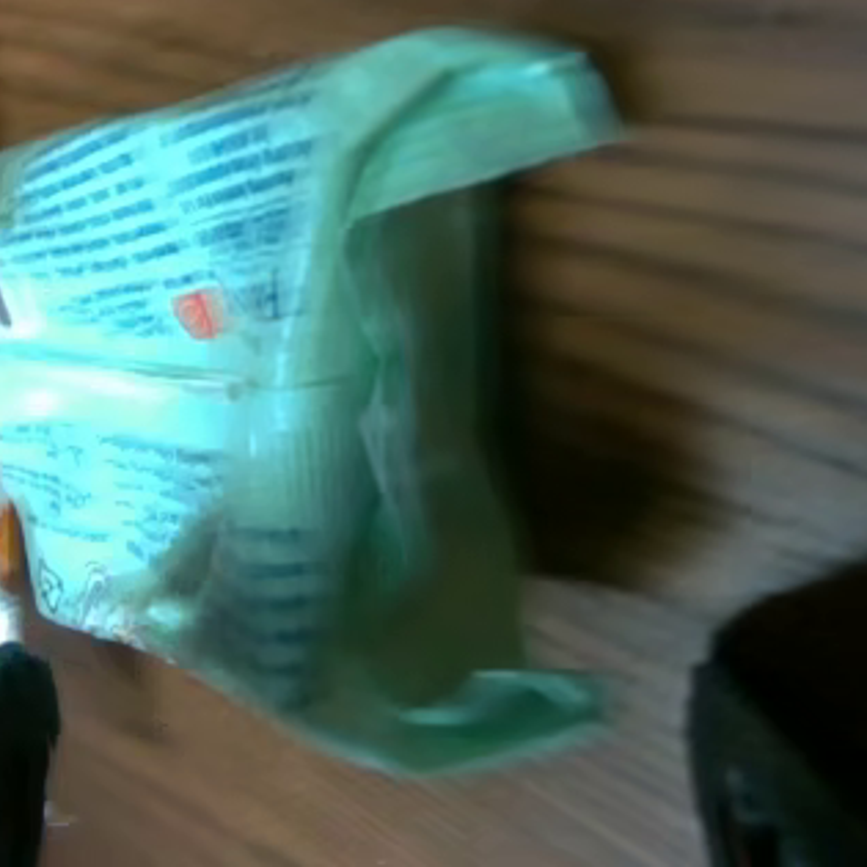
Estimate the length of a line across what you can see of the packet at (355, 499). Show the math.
Actual span ≈ 6.1 cm
Edge pixels: (241, 87), (430, 768)
Span in pixels = √((430 − 241)² + (768 − 87)²) = 707 px
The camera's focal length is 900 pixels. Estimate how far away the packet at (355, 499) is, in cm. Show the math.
Distance from the camera = focal length × actual span ÷ span in pixels = 900 × 6.1 ÷ 707 = 7.8 cm
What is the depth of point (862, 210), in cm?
7.2
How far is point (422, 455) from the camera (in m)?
0.078
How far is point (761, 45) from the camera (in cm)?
7.3
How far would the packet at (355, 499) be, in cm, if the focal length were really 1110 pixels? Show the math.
Distance from the camera = focal length × actual span ÷ span in pixels = 1110 × 6.1 ÷ 707 = 9.6 cm
